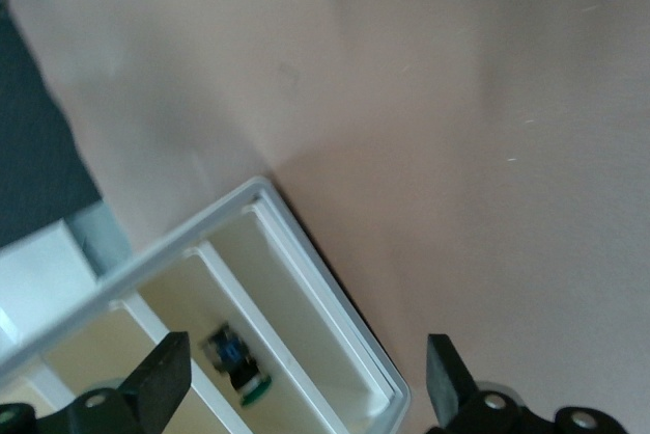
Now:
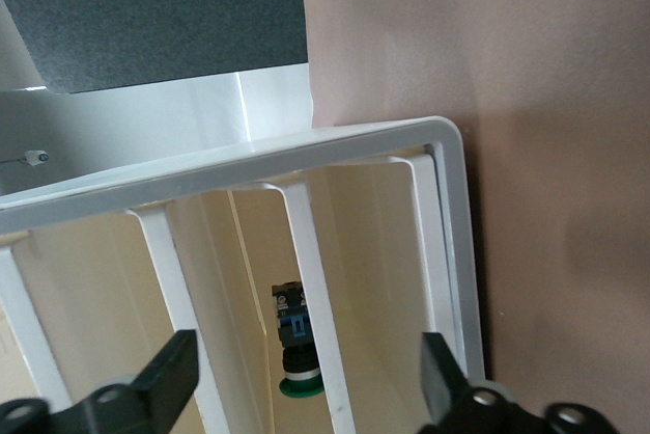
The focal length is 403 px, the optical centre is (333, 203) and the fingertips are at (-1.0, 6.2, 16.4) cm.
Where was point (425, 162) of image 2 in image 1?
[260, 203]
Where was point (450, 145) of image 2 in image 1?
[268, 189]
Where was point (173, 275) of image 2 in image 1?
[159, 327]
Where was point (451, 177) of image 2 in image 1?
[277, 204]
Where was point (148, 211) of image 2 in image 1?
[127, 295]
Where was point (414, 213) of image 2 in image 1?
[268, 235]
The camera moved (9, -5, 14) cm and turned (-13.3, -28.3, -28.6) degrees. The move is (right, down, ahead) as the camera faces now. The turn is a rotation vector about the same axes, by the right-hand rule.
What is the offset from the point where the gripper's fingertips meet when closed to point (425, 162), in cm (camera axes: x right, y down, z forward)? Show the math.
Match in image 1: (260, 203)
Lens distortion: small
Corrected for the turn = (260, 203) rotated by (13.3, 28.3, 28.6) degrees = (492, 122)
Disparity in x = 492 − 425 = 67 px
Pixels from centre = 492 − 333 = 159 px
Depth = (focal length × move right − pixels from centre × move ahead) / disparity = (403 × 9 − 159 × 14) / 67 = (3627 − 2226) / 67 = 1401 / 67 = 20.9 cm
Right of the camera = (x − centre x) × depth / focal length = (425 − 333) × 20.9 / 403 = 4.8 cm
Down from the camera = (y − centre y) × depth / focal length = (162 − 203) × 20.9 / 403 = -2.1 cm
Offset = (right, down, depth) − fingertips = (4.8, -2.1, 20.9) − (-1.0, 6.2, 16.4) = (5.8, -8.3, 4.5) cm
Between the fingers? no
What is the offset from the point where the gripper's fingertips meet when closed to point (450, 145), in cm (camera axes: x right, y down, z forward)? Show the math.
Match in image 1: (268, 189)
Lens distortion: small
Corrected for the turn = (268, 189) rotated by (13.3, 28.3, 28.6) degrees = (508, 112)
Disparity in x = 508 − 450 = 58 px
Pixels from centre = 508 − 333 = 175 px
Depth = (focal length × move right − pixels from centre × move ahead) / disparity = (403 × 9 − 175 × 14) / 58 = (3627 − 2450) / 58 = 1177 / 58 = 20.3 cm
Right of the camera = (x − centre x) × depth / focal length = (450 − 333) × 20.3 / 403 = 5.9 cm
Down from the camera = (y − centre y) × depth / focal length = (145 − 203) × 20.3 / 403 = -2.9 cm
Offset = (right, down, depth) − fingertips = (5.9, -2.9, 20.3) − (-1.0, 6.2, 16.4) = (6.9, -9.1, 3.9) cm
Between the fingers? no
